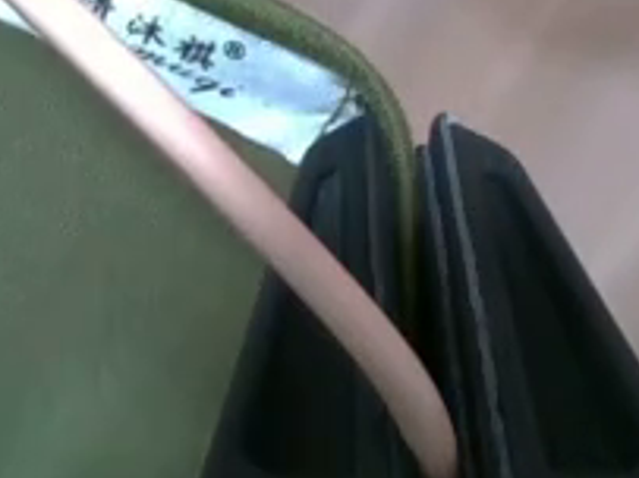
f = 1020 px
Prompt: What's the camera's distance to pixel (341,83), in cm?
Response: Approximately 11.6cm

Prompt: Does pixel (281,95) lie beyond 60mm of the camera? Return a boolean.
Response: True

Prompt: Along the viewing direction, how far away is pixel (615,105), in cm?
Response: Approximately 67.4cm

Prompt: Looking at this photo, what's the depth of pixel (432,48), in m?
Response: Approximately 0.683m

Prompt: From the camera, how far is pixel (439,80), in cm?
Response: Approximately 69.8cm

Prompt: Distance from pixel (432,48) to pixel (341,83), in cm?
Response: Approximately 58.2cm

